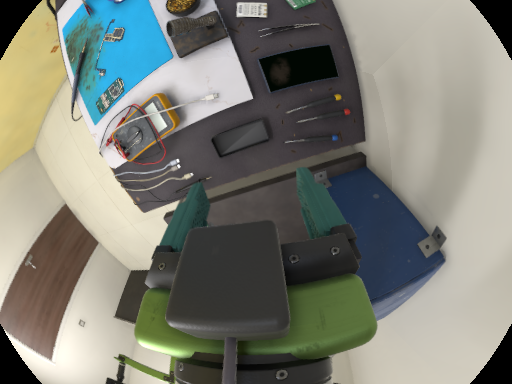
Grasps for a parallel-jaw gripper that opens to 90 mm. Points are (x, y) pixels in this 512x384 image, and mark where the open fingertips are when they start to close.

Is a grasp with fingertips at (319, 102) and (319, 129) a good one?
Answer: No

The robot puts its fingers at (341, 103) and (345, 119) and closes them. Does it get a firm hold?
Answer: Yes

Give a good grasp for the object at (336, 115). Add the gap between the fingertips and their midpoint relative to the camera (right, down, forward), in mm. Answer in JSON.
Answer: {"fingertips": [[322, 107], [329, 123]], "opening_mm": 37, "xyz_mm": [142, -155, 307]}

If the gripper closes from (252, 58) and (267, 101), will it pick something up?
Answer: No

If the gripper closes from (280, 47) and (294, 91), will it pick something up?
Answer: Yes

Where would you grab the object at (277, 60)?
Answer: [[292, 45], [307, 88]]

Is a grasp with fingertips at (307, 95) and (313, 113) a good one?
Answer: Yes

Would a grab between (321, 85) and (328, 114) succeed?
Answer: No

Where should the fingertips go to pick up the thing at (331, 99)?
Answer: [[311, 95], [315, 111]]

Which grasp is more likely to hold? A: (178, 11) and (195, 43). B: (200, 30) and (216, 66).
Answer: A

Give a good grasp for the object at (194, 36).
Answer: [[171, 49], [184, 11]]

